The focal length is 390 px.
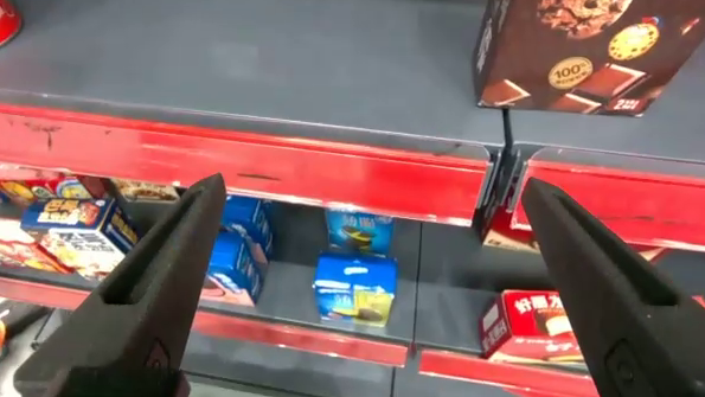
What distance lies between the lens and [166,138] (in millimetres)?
220

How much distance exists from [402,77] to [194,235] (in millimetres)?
174

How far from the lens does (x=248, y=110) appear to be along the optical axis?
0.218 meters

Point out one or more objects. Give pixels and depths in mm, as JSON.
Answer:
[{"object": "red shelf lip", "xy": [267, 153], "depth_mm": 217}]

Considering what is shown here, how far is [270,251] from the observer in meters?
0.573

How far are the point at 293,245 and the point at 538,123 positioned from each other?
437 mm

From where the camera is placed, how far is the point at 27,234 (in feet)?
1.547

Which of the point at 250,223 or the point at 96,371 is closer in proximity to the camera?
the point at 96,371

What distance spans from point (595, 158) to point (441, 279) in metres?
0.390

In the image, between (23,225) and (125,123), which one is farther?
(23,225)

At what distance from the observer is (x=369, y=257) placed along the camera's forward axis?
1.506 ft

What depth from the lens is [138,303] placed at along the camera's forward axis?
0.244 ft

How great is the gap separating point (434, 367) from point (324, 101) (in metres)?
0.443

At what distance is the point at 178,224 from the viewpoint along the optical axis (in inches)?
3.81

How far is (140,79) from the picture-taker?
0.235 m

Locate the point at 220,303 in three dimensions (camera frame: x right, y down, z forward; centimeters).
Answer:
(-18.5, 14.8, 54.3)

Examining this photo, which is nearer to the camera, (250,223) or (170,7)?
(170,7)

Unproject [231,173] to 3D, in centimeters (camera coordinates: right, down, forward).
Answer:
(-7.2, -1.5, 23.0)
